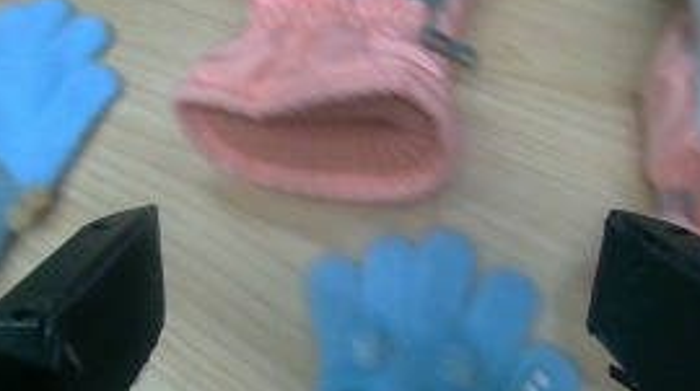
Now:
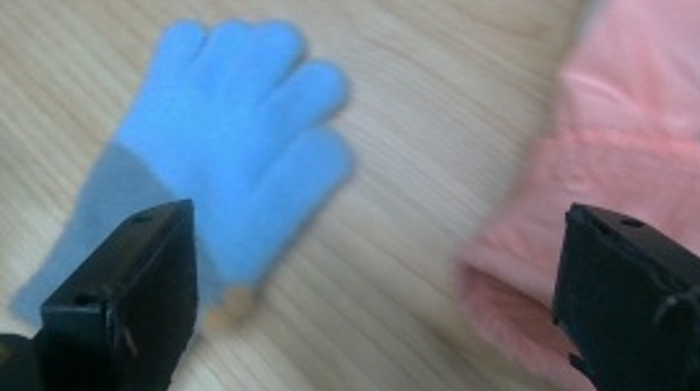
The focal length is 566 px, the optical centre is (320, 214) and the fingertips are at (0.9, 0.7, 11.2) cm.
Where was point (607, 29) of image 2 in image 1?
out of view
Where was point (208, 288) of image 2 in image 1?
[11, 196]
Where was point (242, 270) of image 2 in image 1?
[37, 176]
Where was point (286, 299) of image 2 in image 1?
[79, 191]
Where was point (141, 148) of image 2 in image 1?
out of view
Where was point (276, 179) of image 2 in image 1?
[57, 107]
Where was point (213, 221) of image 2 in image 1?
[9, 147]
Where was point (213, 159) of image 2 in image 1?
[5, 104]
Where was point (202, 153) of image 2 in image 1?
out of view
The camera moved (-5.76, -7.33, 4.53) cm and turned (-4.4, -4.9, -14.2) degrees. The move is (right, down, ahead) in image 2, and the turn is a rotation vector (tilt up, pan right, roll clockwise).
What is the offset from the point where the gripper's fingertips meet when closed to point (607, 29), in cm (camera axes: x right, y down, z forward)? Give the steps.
Same point in image 1: out of view, so can't triangulate
Depth ≈ 16.0 cm
Right of the camera = (x - centre x) × depth / focal length = (607 - 320) × 16.0 / 566 = 8.1 cm
Down from the camera = (y - centre y) × depth / focal length = (29 - 214) × 16.0 / 566 = -5.2 cm
From the fingertips = (right, down, depth) - fingertips = (8.1, -5.2, 16.0) - (0.9, 0.7, 11.2) = (7.2, -5.9, 4.8) cm
Would the fingertips close on that exact spot? no
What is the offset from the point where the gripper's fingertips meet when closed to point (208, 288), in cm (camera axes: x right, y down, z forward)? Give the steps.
Same point in image 1: (11, 196)
Lens distortion: small
Without the rotation = (11, 196) rotated by (4.4, 4.9, 14.2) degrees = (86, 87)
Disparity in y = 87 - 288 = -201 px
Pixels from centre = 87 - 214 = -127 px
Depth = (focal length × move down - pixels from centre × move ahead) / disparity = (566 × (-7.33) - (-127) × 4.53) / (-201) = (-4148.78 - (-575.31)) / (-201) = -3573.47 / (-201) = 17.8 cm
Right of the camera = (x - centre x) × depth / focal length = (208 - 320) × 17.8 / 566 = -3.5 cm
Down from the camera = (y - centre y) × depth / focal length = (288 - 214) × 17.8 / 566 = 2.3 cm
From the fingertips = (right, down, depth) - fingertips = (-3.5, 2.3, 17.8) - (0.9, 0.7, 11.2) = (-4.4, 1.6, 6.6) cm
Would the fingertips close on that exact spot? no
